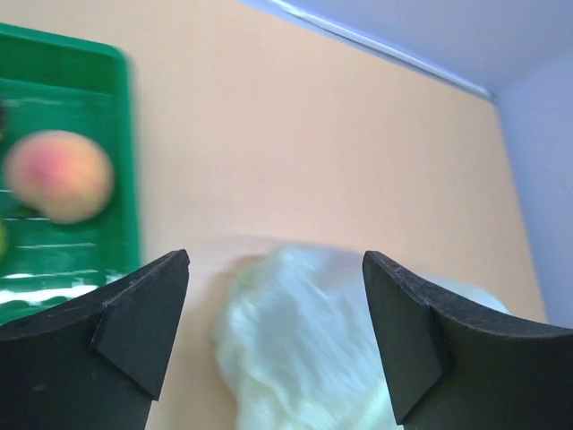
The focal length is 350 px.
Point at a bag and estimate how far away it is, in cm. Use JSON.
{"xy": [304, 340], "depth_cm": 28.9}
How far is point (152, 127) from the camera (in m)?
0.39
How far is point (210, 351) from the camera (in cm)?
35.7
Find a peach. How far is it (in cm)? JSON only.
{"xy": [59, 176], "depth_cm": 27.2}
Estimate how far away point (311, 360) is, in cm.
27.9
